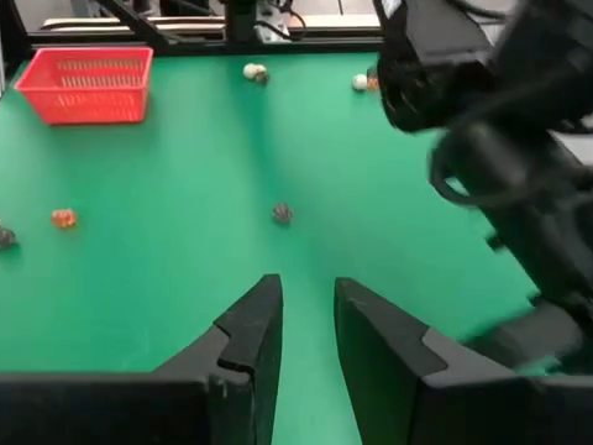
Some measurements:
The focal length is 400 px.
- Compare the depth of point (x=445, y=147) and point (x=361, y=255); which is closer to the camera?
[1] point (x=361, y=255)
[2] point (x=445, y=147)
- 2
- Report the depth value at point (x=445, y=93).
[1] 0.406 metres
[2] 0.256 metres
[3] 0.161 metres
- 2
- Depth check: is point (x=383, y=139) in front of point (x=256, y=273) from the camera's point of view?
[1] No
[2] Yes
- 1
